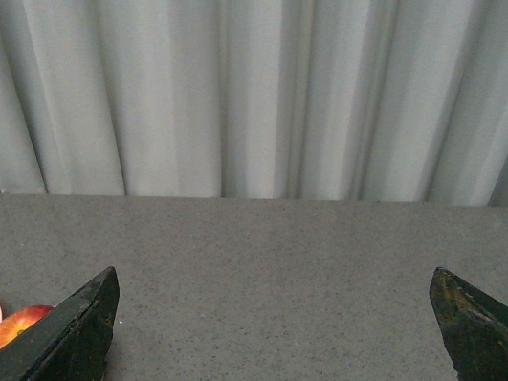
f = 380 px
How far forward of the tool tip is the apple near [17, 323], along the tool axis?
About 14.8 cm.
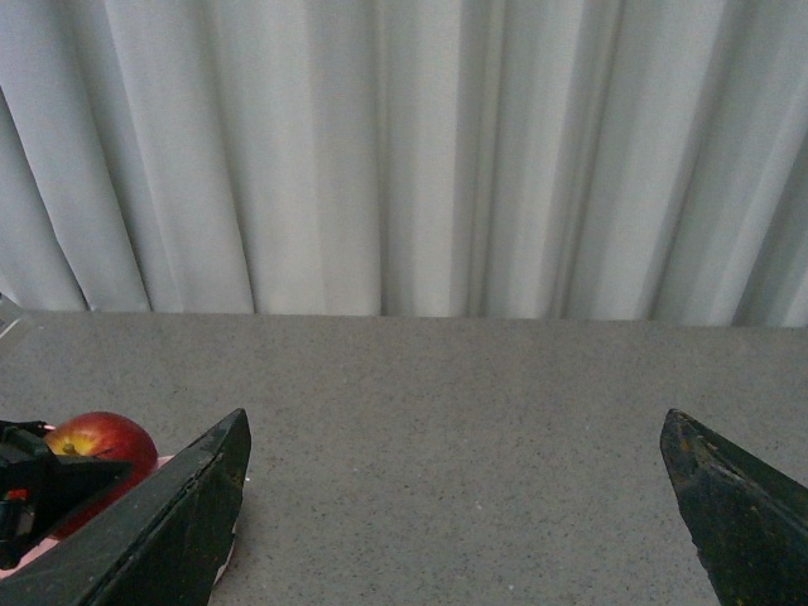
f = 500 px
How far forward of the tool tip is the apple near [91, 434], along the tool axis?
About 15.3 cm.
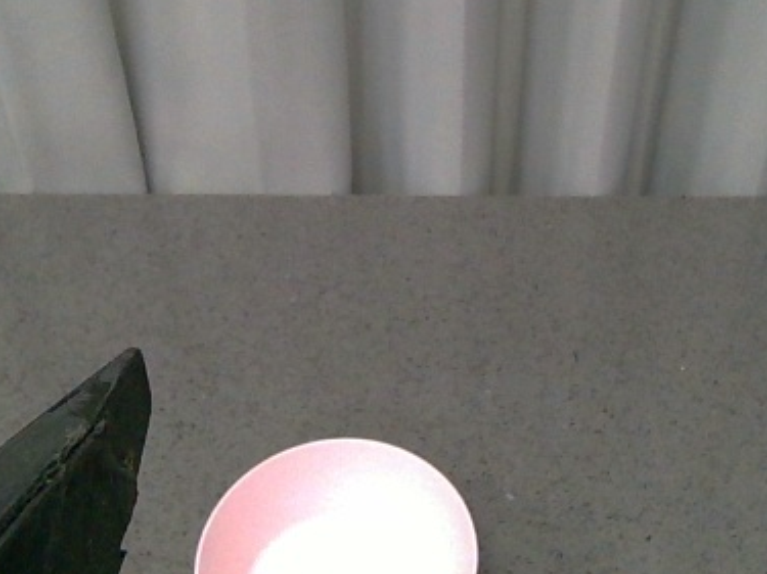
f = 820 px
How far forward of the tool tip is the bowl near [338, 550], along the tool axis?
About 18.0 cm.
